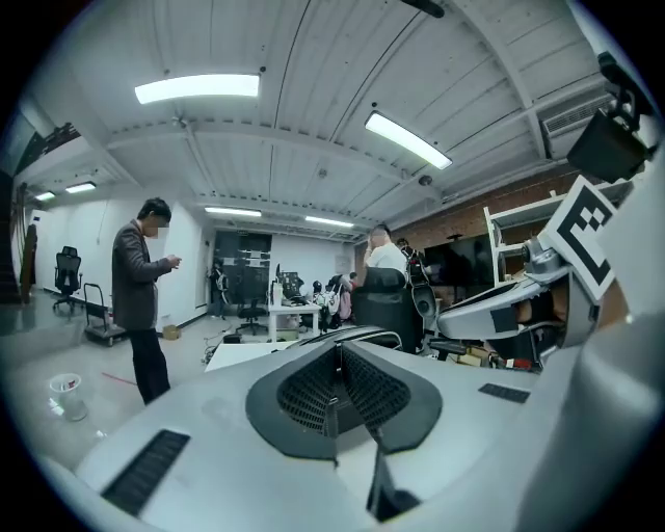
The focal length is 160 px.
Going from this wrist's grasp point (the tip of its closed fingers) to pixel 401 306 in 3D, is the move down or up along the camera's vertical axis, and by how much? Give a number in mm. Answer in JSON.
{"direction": "down", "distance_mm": 216}

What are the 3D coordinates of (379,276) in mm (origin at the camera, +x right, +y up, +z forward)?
(283, -65, 1002)

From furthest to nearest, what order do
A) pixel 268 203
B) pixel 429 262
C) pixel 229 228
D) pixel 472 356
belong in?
pixel 229 228
pixel 268 203
pixel 429 262
pixel 472 356

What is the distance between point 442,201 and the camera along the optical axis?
2.589 metres

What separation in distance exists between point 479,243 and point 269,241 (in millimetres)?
4891

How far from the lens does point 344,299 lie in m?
2.363

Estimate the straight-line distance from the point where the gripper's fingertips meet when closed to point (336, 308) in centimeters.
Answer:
212.7

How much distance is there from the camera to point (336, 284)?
2.473 m

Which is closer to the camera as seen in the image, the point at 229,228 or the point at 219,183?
the point at 219,183

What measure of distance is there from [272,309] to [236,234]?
3.656 metres

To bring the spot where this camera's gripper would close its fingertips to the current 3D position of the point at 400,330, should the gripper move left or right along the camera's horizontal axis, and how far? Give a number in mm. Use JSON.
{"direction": "right", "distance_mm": 410}

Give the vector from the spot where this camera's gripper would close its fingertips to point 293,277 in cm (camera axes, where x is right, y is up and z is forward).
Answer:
(-49.8, -7.3, 165.3)

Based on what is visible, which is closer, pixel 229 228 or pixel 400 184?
pixel 400 184

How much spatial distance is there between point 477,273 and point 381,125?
2.301 metres

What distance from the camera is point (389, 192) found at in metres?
2.788

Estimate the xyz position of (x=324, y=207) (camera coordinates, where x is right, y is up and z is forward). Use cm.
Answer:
(-27.5, 142.6, 359.8)

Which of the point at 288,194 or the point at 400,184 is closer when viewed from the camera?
the point at 400,184

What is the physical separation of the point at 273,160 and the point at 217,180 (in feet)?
4.181

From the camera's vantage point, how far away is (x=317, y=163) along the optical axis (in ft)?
7.128

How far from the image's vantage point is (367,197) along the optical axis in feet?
10.373

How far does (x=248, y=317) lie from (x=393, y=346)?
3238 mm

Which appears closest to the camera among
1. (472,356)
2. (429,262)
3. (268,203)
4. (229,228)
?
(472,356)

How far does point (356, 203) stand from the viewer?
3.386 meters

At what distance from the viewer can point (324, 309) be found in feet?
7.036

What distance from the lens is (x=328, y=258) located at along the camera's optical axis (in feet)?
15.932

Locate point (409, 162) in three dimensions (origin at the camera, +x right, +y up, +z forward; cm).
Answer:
(111.6, 158.8, 200.2)

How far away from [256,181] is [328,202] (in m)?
1.577
